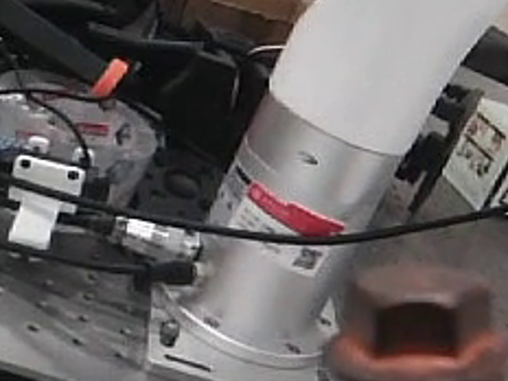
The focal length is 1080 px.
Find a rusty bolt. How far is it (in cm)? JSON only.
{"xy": [417, 322], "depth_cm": 10.7}
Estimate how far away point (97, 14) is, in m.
0.90
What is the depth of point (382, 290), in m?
0.11
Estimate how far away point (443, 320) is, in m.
0.11
